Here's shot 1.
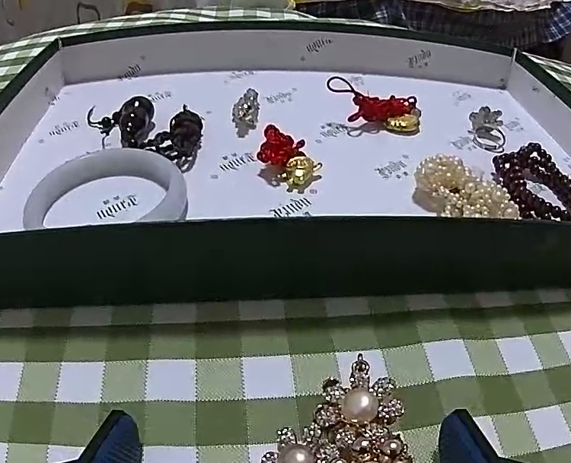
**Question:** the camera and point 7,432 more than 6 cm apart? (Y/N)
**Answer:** Y

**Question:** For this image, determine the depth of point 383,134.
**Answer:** 24.5 cm

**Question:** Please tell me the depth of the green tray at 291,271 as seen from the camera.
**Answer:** 14.5 cm

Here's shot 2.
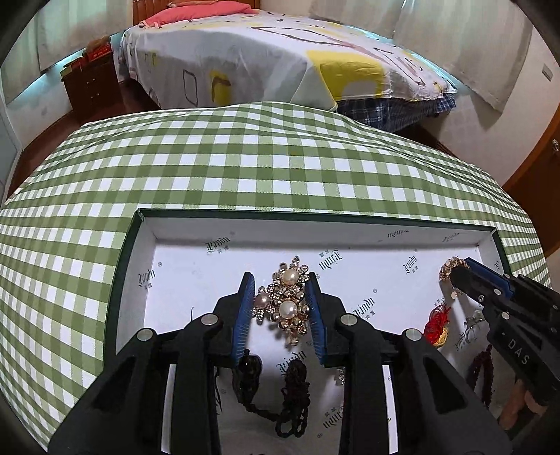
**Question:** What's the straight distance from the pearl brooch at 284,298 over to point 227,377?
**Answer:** 5.9 cm

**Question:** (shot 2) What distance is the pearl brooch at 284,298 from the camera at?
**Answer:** 11.5 cm

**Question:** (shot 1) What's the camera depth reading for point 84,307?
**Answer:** 14.8 cm

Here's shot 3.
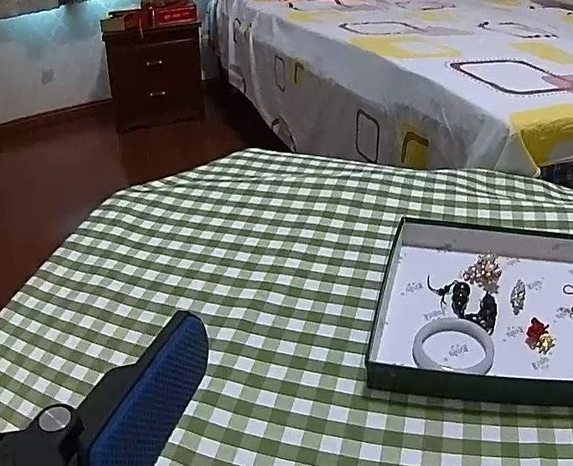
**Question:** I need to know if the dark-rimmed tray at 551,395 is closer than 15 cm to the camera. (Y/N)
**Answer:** N

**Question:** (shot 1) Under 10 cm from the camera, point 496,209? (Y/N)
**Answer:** N

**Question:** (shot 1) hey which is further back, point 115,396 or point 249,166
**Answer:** Point 249,166

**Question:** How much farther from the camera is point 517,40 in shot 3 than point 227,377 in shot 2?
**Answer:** 106.0 cm

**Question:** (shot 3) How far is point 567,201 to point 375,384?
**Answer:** 43.7 cm

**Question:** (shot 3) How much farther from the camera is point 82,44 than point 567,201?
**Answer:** 159.5 cm

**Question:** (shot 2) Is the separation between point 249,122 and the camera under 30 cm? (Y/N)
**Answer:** Y

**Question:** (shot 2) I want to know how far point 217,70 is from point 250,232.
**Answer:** 42.7 cm

